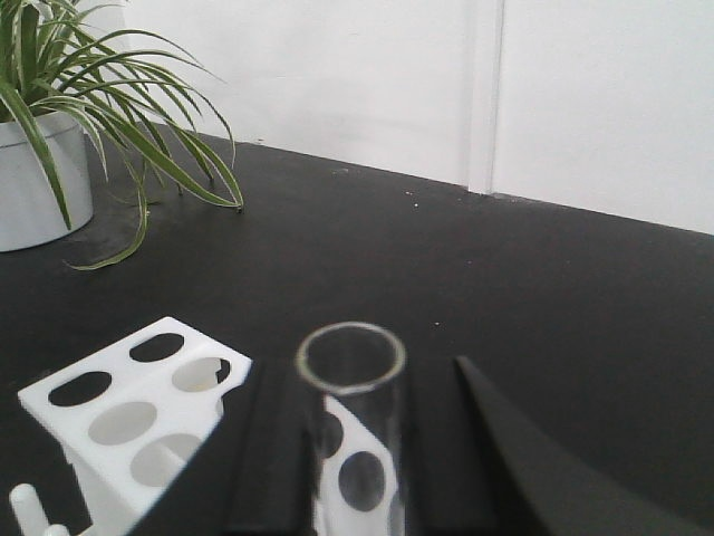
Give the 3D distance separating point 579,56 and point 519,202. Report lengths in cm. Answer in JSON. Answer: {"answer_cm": 16.3}
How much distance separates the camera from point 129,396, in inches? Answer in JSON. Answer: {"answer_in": 8.5}
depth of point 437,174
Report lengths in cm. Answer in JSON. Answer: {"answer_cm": 70.9}
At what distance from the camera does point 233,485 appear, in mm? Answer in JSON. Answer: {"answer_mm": 76}
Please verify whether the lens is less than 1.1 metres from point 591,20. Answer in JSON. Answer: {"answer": true}
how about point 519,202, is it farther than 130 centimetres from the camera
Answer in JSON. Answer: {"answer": false}
